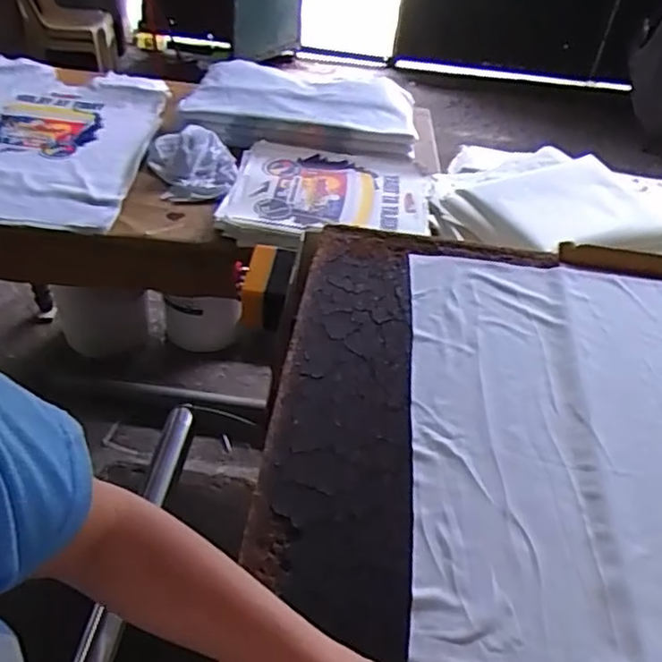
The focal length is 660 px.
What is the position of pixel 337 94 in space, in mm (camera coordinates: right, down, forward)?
(17, -586, 1628)

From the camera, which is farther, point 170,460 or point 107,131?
point 107,131

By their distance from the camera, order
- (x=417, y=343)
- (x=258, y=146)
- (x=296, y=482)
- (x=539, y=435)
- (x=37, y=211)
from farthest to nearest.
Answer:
(x=258, y=146) > (x=37, y=211) > (x=417, y=343) > (x=539, y=435) > (x=296, y=482)

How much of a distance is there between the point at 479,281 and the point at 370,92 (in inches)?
35.31

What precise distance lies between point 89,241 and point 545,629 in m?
1.03

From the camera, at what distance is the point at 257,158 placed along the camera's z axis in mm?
1458

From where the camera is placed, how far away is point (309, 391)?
712mm

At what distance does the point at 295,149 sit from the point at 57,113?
0.62 metres

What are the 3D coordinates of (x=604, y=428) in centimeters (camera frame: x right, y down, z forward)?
(28.9, 10.4, 69.6)

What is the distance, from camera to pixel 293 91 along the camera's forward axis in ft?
5.45

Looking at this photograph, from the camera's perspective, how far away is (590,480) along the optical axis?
0.65 metres

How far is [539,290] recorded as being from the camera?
2.867 ft

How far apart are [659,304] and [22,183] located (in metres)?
1.19

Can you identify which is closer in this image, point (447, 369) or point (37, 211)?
point (447, 369)

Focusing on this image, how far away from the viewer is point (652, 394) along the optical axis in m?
0.74

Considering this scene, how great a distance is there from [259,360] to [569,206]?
42.26 inches

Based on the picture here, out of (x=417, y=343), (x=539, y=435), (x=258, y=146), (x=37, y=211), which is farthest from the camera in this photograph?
(x=258, y=146)

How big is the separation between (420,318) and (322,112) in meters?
0.96

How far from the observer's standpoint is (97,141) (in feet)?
4.86

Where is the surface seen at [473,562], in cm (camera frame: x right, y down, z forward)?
(12.7, 20.5, 58.3)

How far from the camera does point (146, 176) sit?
4.610 feet

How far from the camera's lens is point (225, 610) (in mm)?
411
